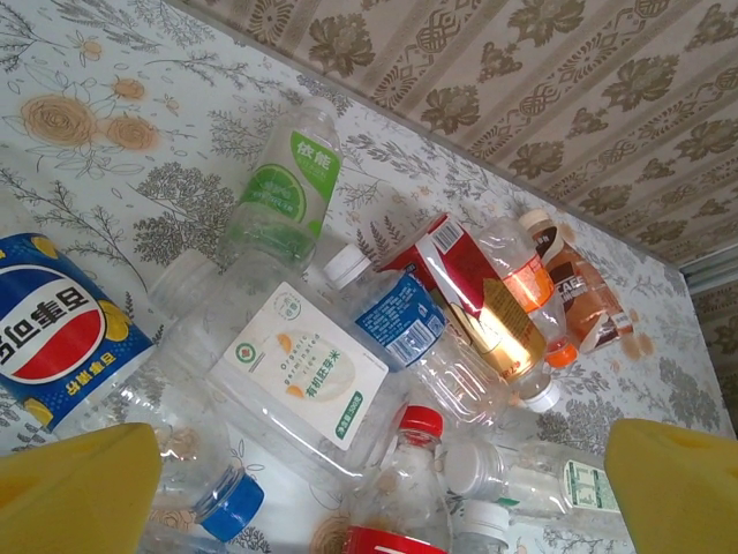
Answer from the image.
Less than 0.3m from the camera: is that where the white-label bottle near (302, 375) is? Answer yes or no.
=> yes
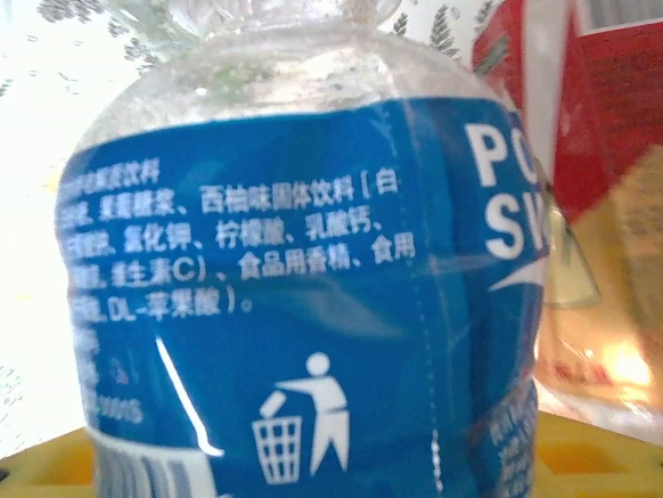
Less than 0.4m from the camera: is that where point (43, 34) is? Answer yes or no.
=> yes
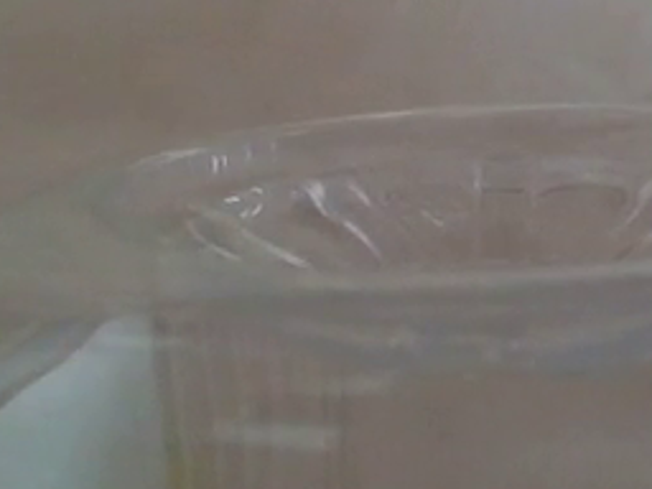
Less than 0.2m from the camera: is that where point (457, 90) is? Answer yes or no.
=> yes
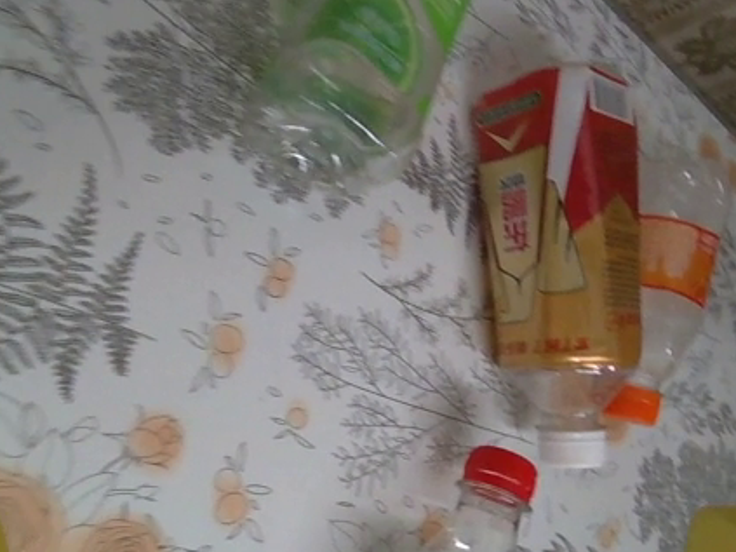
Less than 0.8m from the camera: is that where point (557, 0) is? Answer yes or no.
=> yes
